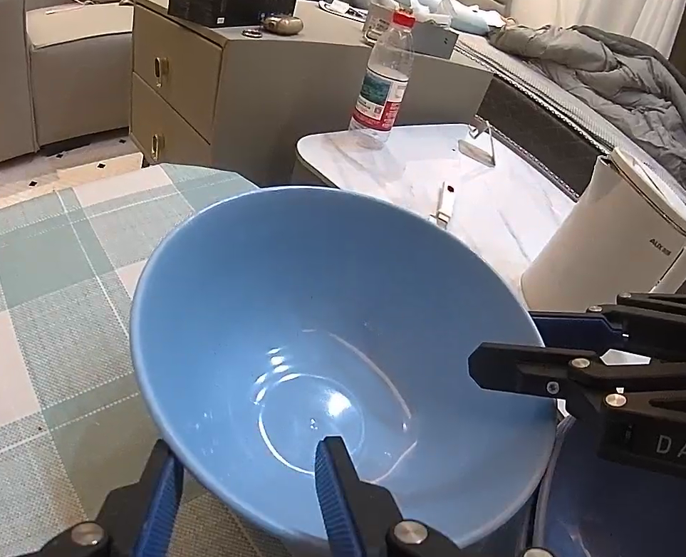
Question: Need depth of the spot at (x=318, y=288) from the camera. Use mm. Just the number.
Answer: 219

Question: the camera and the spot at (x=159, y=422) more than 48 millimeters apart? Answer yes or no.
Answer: yes

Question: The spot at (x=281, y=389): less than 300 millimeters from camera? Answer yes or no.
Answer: yes

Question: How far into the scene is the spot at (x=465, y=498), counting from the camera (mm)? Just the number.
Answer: 145

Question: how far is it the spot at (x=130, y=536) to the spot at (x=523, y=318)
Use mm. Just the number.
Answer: 179

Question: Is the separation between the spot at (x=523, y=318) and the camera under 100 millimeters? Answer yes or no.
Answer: no

